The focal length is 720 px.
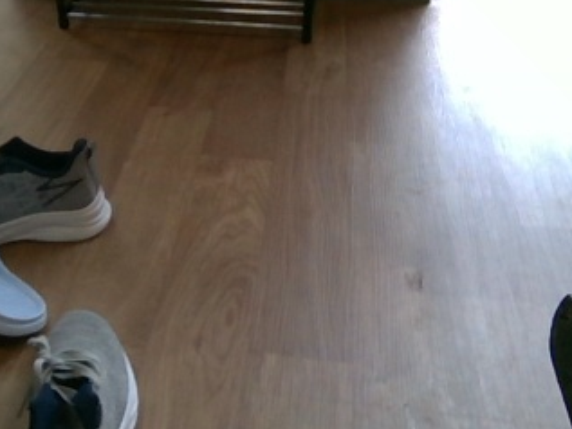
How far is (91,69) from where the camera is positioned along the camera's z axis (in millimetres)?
1252

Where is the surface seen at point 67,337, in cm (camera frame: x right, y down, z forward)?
(-19.1, 10.8, 61.9)

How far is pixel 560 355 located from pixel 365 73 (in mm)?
1230

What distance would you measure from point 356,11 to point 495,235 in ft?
2.503

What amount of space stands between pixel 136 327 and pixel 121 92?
54.0cm

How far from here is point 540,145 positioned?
3.680 feet

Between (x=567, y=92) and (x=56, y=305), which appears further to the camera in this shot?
(x=567, y=92)

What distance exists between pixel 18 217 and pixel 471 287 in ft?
1.697

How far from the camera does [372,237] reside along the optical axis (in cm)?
91.5

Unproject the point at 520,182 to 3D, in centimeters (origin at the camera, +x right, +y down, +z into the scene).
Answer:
(31.9, -4.6, 103.4)

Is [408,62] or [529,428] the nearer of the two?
[529,428]

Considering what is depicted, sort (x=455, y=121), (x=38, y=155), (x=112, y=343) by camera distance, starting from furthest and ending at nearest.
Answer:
(x=455, y=121) > (x=38, y=155) > (x=112, y=343)

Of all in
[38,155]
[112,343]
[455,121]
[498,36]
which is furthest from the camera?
[498,36]

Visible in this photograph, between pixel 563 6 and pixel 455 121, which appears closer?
pixel 455 121

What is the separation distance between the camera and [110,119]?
3.622ft

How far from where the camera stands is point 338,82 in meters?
1.259

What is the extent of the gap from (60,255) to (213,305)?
201mm

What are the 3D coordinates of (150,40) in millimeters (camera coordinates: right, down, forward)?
(-263, -340, 1361)

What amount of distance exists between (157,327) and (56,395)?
264 millimetres

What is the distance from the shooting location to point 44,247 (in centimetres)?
85.2

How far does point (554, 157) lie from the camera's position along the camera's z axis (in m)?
1.094

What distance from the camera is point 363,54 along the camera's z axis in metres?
1.366

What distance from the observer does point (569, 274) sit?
881mm
